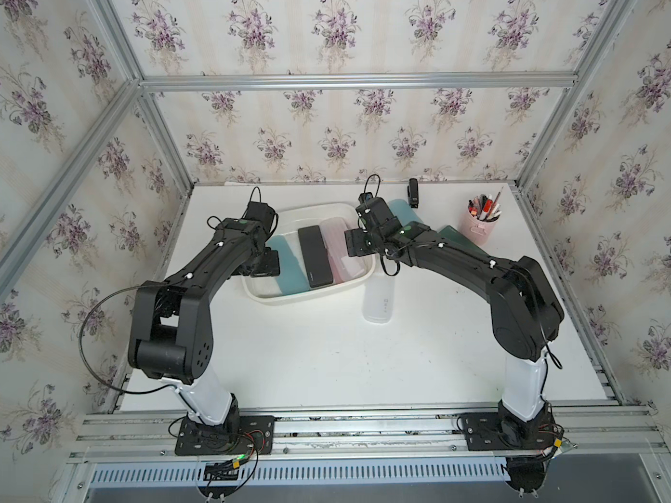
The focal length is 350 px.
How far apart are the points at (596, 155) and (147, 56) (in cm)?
121.5
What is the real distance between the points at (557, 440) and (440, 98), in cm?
88.1
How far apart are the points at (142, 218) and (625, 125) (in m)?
1.278
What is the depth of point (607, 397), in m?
0.811
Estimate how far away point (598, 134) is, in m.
0.942
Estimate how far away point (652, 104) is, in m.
0.777
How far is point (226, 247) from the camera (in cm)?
59.3
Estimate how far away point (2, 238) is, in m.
0.595
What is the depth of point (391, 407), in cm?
80.3
